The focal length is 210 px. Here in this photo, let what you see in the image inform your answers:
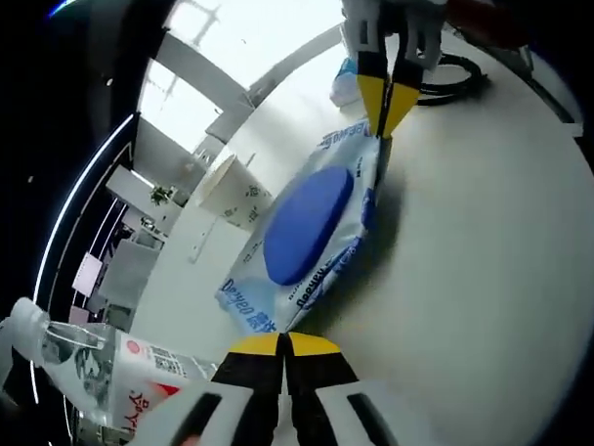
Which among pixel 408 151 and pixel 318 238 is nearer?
pixel 318 238

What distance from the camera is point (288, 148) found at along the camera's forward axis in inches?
13.66

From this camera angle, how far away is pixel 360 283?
0.423 ft

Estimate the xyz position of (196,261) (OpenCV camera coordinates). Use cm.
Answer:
(-19.4, 7.3, 36.3)

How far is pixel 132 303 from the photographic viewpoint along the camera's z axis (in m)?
0.87

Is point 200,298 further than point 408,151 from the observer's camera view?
Yes

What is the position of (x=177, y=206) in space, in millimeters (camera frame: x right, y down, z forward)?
(-1894, -282, 2898)

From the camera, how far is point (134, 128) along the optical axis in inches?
138.53

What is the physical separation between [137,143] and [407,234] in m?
6.12

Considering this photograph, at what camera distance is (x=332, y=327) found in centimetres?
12.3

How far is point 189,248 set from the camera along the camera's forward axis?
1.457 feet

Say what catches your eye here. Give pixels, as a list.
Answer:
- white table [488, 243]

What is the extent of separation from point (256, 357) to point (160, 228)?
3.20 metres

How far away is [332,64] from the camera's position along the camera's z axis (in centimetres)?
61.9

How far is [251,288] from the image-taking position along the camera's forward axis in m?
0.17

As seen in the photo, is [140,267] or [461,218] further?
[140,267]

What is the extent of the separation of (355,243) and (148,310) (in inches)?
26.73

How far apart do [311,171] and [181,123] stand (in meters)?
4.38
